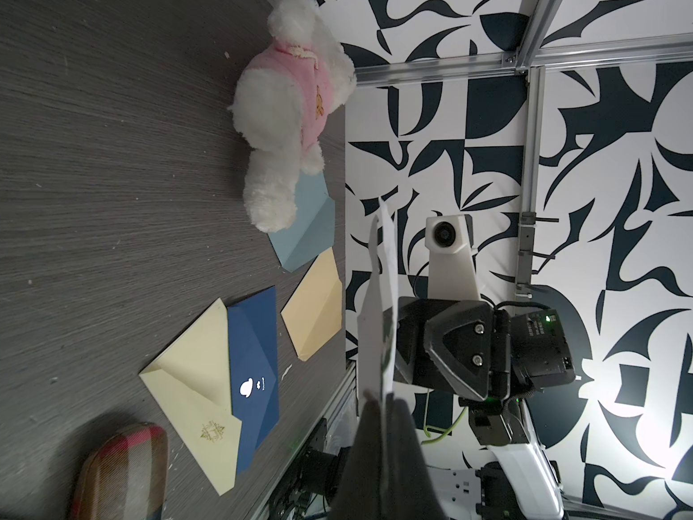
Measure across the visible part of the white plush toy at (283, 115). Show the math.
True size ≈ 27.9 cm
Edges: (246, 211), (322, 18)
Apparent size = √((322 − 246)² + (211 − 18)²) = 207 px
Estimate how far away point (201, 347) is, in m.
0.35
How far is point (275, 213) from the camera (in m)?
0.36
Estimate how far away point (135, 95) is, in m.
0.27
